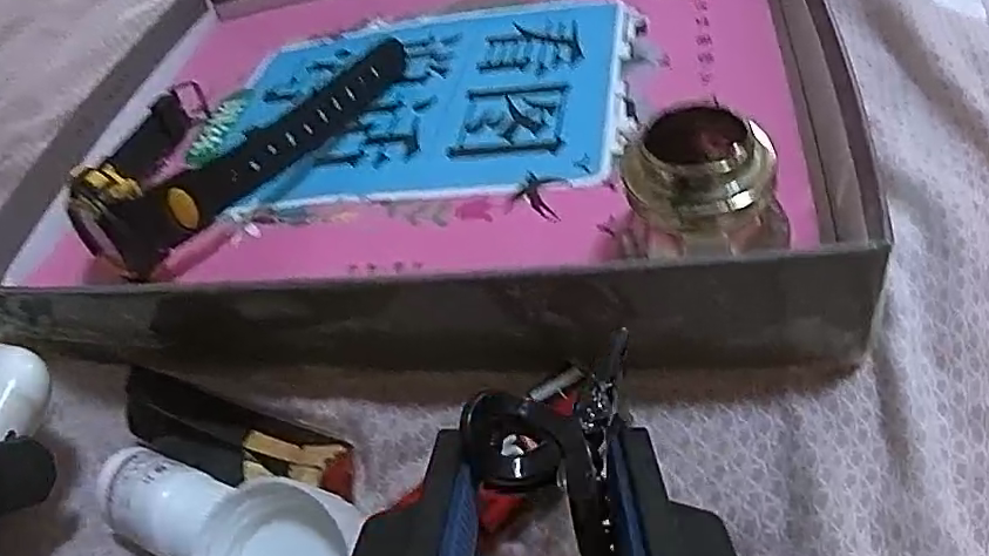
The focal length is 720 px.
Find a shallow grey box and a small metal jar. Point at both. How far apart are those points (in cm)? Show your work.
Shallow grey box: pixel (804, 305), depth ≈ 14.8 cm
Small metal jar: pixel (700, 168), depth ≈ 15.4 cm
Gap in the image plane ≈ 3.7 cm
Depth gap = 15.4 - 14.8 = 0.6 cm
Straight-line distance = sqrt(gap in the image plane^2 + depth gap^2) = sqrt(3.7^2 + 0.6^2) = 3.7 cm
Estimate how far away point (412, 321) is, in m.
0.168
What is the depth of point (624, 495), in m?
0.099
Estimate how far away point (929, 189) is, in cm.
18.4
